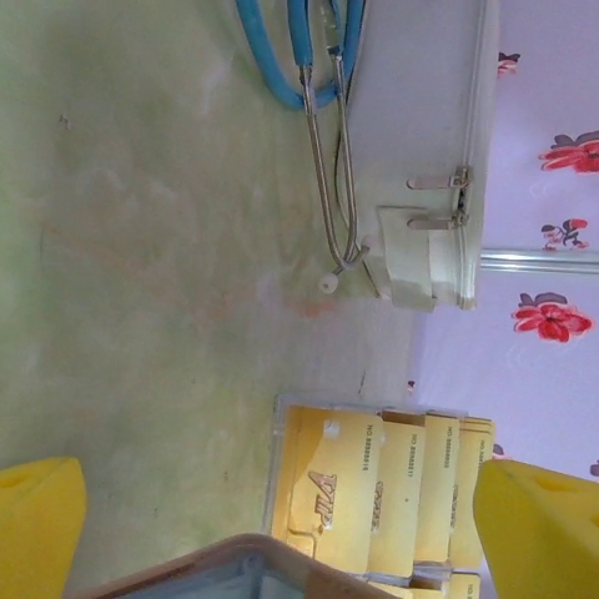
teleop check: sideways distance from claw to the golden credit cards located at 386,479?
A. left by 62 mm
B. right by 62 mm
B
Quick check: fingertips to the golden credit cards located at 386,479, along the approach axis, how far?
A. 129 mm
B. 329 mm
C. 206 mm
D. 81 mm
A
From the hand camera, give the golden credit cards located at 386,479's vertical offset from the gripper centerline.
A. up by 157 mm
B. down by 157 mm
B
